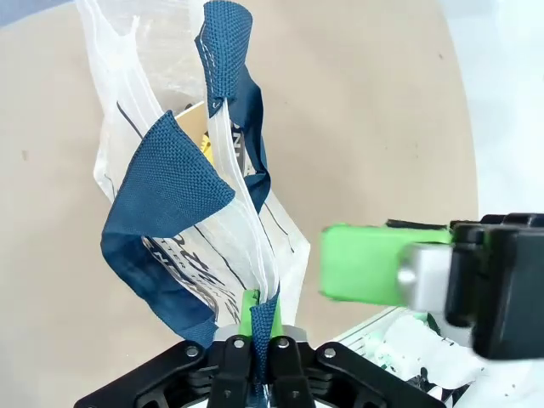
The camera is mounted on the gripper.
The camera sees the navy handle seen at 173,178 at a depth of 11.3 centimeters.
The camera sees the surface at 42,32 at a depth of 26.6 centimeters.
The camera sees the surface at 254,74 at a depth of 39.1 centimeters.
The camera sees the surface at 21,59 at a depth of 26.1 centimeters.
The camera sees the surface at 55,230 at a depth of 31.2 centimeters.
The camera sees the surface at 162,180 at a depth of 11.4 centimeters.
